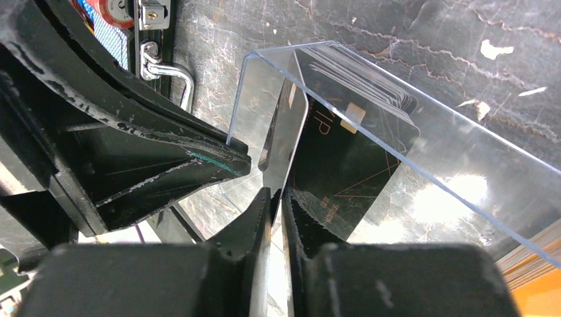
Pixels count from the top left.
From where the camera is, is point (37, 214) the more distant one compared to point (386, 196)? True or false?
false
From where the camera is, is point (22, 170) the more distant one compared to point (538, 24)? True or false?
false
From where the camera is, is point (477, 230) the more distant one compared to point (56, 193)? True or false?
true
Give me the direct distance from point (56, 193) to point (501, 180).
About 188 millimeters, straight-line.
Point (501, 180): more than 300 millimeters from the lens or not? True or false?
false
